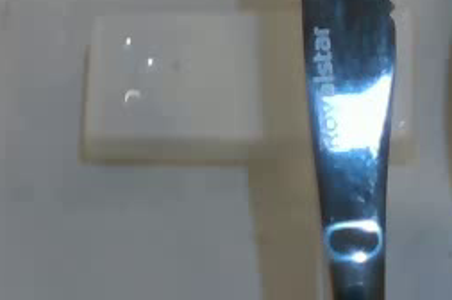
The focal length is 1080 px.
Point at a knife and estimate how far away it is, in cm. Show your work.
Pixel: (345, 27)
Edges: (308, 88), (392, 83)
Apparent size = √((392 - 308)² + (88 - 83)²) = 84 px
Physical size ≈ 1.3 cm
Depth = focal length × physical size / apparent size = 1080 × 1.3 / 84 = 16.7 cm
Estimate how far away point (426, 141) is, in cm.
25.0
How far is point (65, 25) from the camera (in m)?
0.27
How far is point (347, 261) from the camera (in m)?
0.17
